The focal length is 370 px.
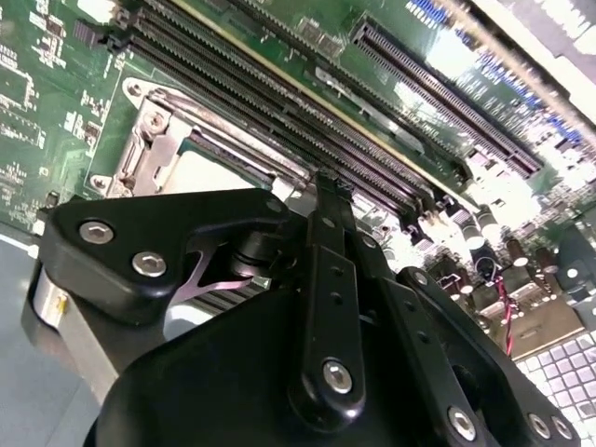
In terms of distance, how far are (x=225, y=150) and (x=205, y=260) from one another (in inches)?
2.62

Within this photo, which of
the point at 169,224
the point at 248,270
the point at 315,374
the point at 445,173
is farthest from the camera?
the point at 445,173

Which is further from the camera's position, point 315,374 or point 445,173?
point 445,173

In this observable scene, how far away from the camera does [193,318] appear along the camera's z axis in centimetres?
23.2

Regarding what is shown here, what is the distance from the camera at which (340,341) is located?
7.0 centimetres

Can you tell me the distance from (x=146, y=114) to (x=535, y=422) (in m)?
0.156

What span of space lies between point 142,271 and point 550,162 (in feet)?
0.521

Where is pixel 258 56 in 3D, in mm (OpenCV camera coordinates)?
(-11, -46, 103)

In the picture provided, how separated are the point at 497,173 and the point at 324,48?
88 mm

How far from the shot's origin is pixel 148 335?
0.232ft

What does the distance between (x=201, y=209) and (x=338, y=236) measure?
1.68 inches

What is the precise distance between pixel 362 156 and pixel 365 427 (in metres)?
0.110

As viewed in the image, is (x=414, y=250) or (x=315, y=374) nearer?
(x=315, y=374)

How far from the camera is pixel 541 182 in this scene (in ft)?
0.512

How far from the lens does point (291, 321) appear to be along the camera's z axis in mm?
79

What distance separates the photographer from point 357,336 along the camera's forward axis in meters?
0.074

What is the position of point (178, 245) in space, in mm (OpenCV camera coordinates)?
(-26, 5, 81)

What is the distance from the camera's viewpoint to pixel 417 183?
0.521 ft

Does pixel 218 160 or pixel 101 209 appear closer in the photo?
pixel 101 209

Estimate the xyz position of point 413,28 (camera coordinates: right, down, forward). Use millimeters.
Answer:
(39, -65, 123)

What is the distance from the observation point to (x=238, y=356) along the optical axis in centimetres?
6.6

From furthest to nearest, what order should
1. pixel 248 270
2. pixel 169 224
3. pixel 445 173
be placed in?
pixel 445 173 > pixel 248 270 > pixel 169 224

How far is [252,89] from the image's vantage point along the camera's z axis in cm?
13.9
